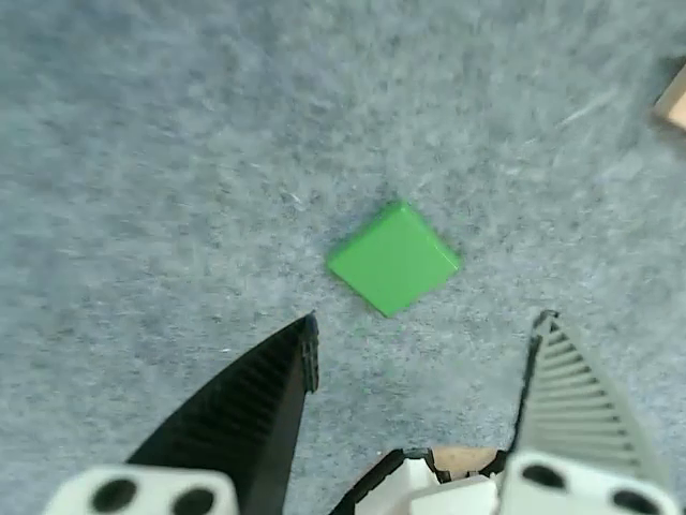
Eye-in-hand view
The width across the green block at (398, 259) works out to 3.5 cm.
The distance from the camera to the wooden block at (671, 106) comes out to 14.8 cm.
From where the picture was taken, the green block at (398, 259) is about 16.8 cm away.
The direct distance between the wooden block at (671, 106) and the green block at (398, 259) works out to 9.6 cm.
